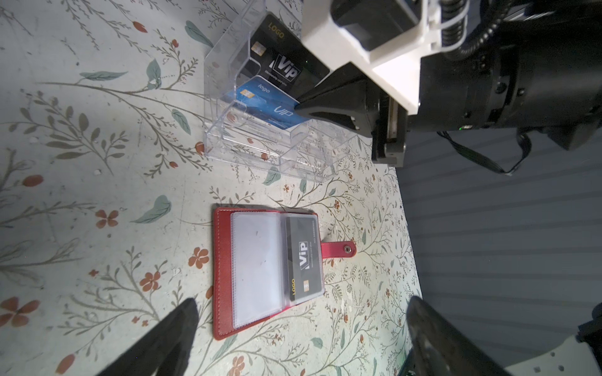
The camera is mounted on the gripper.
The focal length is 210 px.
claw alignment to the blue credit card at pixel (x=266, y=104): 0.035 m left; 0.062 m up
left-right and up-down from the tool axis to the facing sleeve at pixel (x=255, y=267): 0.045 m left; 0.070 m down
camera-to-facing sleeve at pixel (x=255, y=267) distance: 0.207 m
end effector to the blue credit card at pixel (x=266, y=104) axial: 0.166 m
